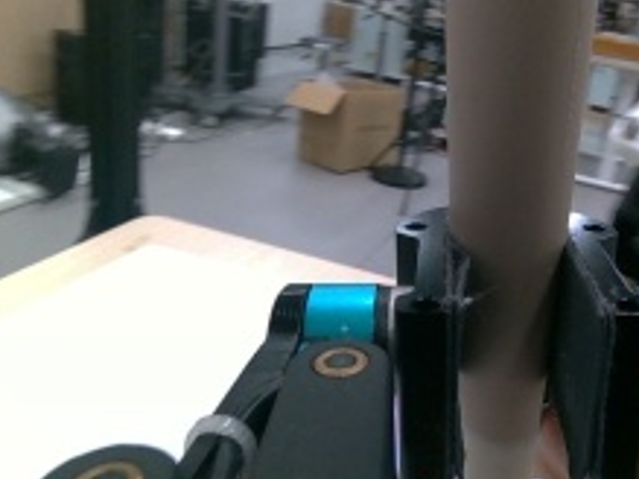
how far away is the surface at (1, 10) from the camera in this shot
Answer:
Roughly 305.6 centimetres.
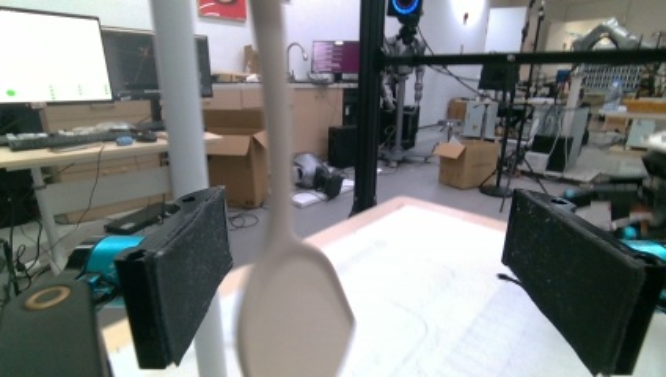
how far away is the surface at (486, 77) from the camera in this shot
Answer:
Roughly 358.1 centimetres.
